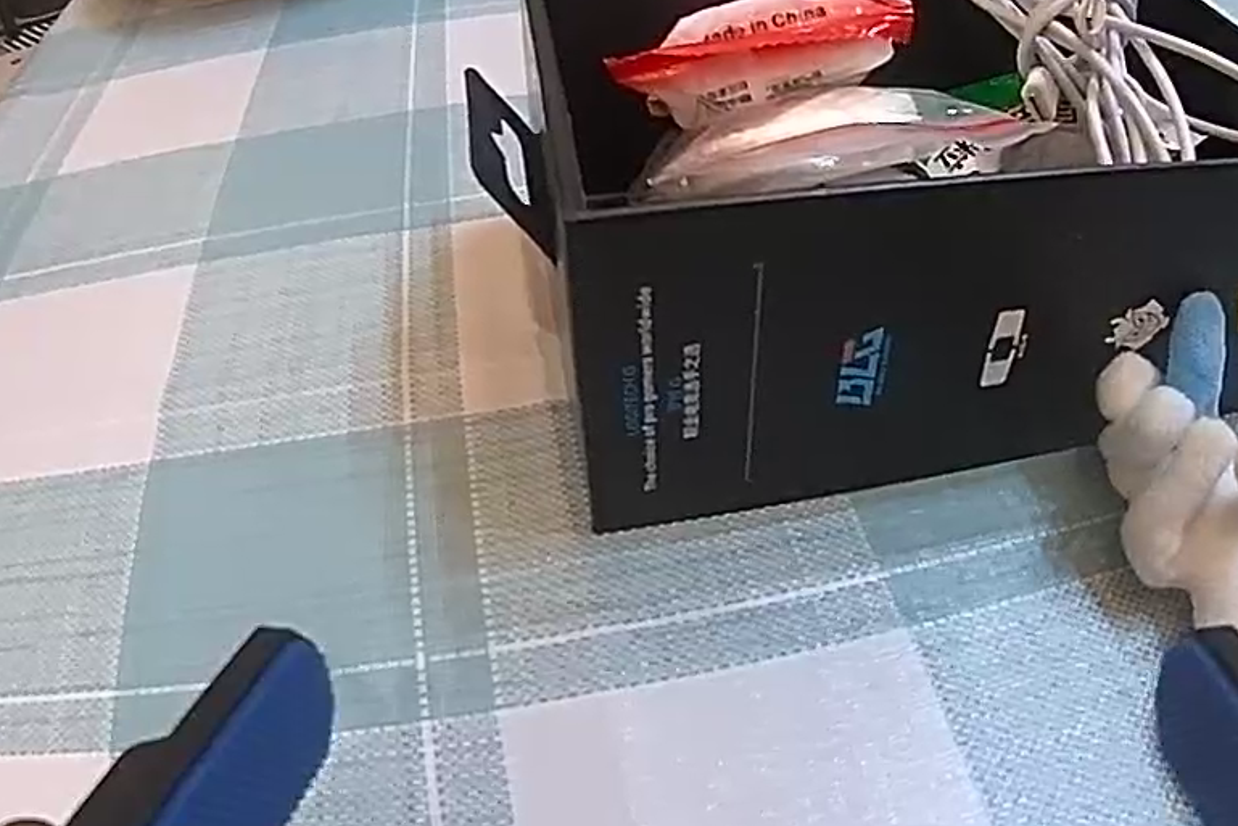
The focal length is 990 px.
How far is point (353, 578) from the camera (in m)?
0.18
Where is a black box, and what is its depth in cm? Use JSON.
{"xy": [865, 334], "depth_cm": 17.2}
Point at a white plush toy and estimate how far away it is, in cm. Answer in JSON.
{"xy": [1214, 509], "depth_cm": 16.9}
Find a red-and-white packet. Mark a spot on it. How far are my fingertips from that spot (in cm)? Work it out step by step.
Where the fingertips would meet: at (746, 605), depth ≈ 13.1 cm
Red-and-white packet: at (829, 29), depth ≈ 20.2 cm
Ahead = object depth − fingertip depth = 20.2 − 13.1 = 7.1 cm
Right of the fingertips ≈ 1.8 cm
Down from the fingertips ≈ -10.2 cm
Distance = √(ahead² + right² + down²) = √(7.1² + 1.8² + (-10.2)²) = 12.6 cm
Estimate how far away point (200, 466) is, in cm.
19.7
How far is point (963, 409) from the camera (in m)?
0.19
